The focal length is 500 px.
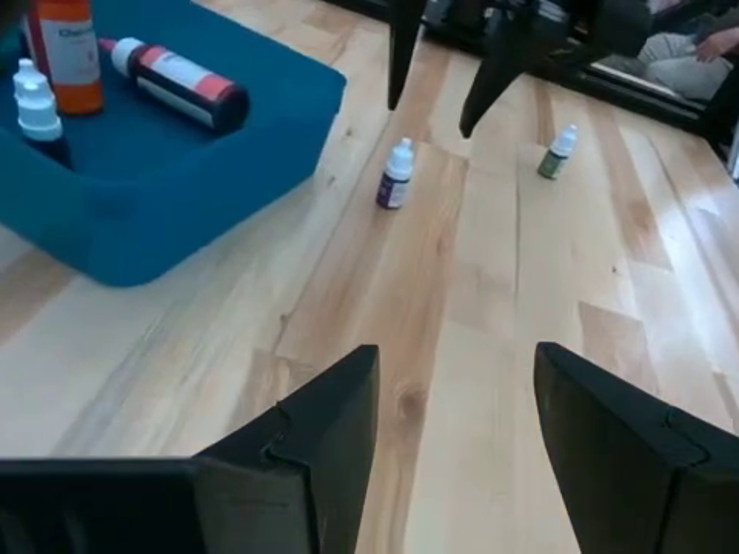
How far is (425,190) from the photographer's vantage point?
0.375 meters

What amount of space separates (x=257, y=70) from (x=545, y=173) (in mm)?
255

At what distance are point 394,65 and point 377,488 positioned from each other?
0.220 meters

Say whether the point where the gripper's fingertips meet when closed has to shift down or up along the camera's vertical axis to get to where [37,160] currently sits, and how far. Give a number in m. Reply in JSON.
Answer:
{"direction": "up", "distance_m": 0.065}

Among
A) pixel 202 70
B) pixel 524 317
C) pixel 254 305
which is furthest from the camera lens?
pixel 202 70

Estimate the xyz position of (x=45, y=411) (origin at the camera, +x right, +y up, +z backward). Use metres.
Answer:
(-0.121, -0.051, -0.197)

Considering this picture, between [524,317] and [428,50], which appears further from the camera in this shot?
[428,50]

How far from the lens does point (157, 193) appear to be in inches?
8.51

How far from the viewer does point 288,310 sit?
0.260m

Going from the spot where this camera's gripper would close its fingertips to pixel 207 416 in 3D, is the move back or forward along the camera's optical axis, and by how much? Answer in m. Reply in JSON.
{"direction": "forward", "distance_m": 0.101}

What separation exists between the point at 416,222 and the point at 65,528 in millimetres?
313

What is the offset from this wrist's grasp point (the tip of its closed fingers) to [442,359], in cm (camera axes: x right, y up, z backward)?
(1.8, -2.3, -14.9)

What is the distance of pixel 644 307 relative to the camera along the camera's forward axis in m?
0.329

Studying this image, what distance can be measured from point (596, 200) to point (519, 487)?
0.991 feet

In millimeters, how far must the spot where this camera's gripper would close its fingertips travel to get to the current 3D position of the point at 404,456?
121

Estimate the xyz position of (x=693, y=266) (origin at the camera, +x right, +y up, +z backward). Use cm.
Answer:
(26.6, 0.8, -38.5)

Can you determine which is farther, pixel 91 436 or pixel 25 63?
pixel 25 63

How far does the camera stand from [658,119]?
0.650 meters

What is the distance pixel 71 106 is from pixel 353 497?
1.124 feet

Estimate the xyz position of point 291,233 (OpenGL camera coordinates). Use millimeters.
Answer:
(-46, 26, -304)

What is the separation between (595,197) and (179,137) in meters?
0.342

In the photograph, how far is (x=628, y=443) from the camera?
63 mm

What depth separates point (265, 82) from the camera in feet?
1.177

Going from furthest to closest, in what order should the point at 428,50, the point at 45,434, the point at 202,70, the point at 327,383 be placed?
the point at 428,50 → the point at 202,70 → the point at 45,434 → the point at 327,383

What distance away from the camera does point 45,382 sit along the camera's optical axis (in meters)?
0.206

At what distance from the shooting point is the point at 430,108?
0.487 metres
